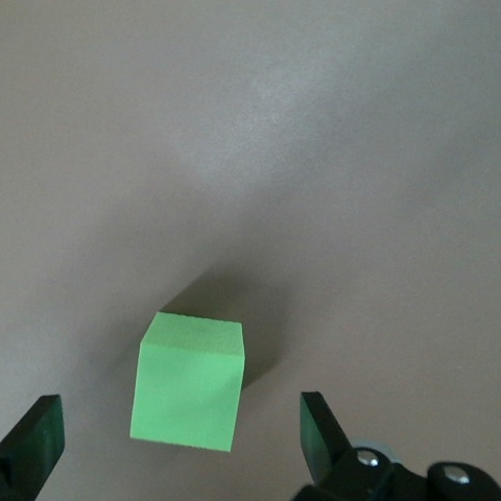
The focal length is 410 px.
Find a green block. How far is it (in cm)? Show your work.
Location: (191, 357)
Edges: (180, 444), (197, 318)
Span in pixels = √((197 - 180)² + (444 - 318)²) = 127 px
Real span ≈ 7.9 cm
Distance from the camera = focal length × real span / span in pixels = 410 × 7.9 / 127 = 25.5 cm
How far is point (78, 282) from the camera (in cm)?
28.8
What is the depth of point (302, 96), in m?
0.260
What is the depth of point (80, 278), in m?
0.287
